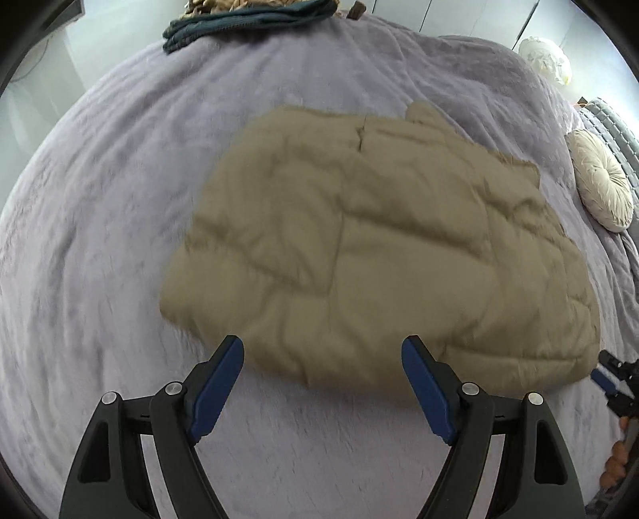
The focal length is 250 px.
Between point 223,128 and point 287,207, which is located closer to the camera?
point 287,207

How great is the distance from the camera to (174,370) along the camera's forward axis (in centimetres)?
15.7

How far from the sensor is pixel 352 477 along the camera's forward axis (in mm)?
146

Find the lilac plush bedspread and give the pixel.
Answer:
(100,223)

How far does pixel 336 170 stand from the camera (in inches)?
6.74

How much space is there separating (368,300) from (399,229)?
0.051 m

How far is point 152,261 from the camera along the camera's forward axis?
181mm

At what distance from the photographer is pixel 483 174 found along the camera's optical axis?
0.176 m

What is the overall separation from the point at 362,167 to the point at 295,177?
0.050 m

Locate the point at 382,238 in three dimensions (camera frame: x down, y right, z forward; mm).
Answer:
(-23, 39, 156)

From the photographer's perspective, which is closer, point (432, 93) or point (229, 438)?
point (229, 438)

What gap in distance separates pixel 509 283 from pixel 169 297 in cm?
23.3

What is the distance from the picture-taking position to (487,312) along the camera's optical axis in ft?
0.450

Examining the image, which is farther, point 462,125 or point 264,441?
point 462,125

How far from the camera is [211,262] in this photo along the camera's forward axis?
145mm

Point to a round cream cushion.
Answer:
(602, 179)

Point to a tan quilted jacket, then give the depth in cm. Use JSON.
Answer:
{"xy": [380, 248], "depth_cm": 15.5}

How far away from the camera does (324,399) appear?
0.544 feet

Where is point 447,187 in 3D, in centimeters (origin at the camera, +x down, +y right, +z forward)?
(-6.4, 9.3, 15.8)

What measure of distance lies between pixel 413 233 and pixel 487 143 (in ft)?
1.142
